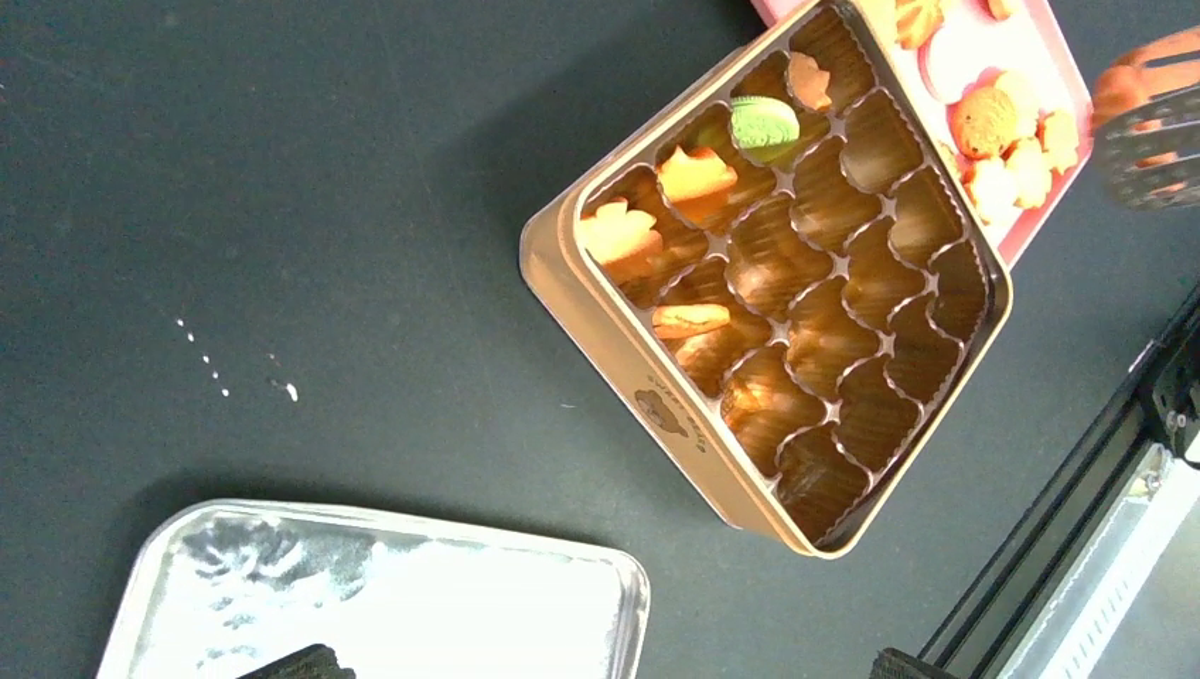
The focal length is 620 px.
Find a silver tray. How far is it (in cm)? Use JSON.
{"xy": [430, 597], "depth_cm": 22.9}
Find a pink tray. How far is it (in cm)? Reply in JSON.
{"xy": [981, 45], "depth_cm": 38.2}
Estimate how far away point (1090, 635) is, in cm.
41.9
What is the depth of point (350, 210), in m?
0.224
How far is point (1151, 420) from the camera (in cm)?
45.8
